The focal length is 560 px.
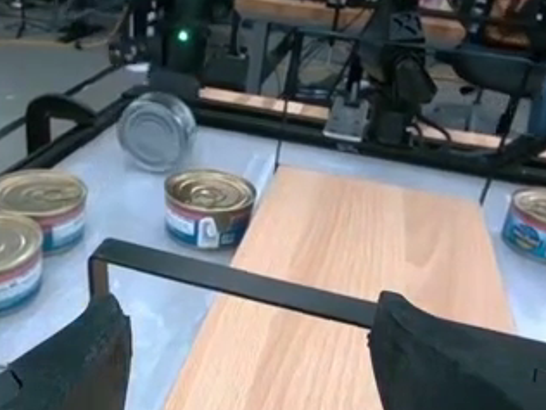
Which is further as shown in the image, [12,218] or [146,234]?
[146,234]

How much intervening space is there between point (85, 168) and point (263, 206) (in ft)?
0.847

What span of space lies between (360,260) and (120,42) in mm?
371

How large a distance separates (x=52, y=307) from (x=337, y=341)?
22.0 cm

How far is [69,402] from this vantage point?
0.218ft

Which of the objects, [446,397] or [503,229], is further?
[503,229]

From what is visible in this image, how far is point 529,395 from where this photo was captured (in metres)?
0.069

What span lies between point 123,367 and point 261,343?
0.264 m

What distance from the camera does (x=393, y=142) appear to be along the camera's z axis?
2.581ft

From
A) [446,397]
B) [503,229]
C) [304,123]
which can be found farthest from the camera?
[304,123]

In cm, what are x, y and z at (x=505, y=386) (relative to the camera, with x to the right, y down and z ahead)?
(2.8, 2.2, 7.1)

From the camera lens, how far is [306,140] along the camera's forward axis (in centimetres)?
82.1

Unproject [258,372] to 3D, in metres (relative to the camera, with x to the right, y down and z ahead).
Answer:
(-0.009, 0.098, 0.326)

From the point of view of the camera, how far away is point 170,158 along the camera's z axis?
662 millimetres

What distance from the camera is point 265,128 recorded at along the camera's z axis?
83.3cm

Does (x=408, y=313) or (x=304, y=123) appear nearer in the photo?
(x=408, y=313)

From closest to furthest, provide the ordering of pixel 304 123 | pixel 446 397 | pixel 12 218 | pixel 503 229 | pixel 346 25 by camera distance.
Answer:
1. pixel 446 397
2. pixel 12 218
3. pixel 503 229
4. pixel 304 123
5. pixel 346 25

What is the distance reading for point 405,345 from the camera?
9.2 centimetres

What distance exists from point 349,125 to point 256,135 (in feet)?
0.434

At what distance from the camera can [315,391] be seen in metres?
0.321

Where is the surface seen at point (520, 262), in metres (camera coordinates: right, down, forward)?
(0.246, 0.058, 0.596)

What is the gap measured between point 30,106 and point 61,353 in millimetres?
750

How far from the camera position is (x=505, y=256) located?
602mm
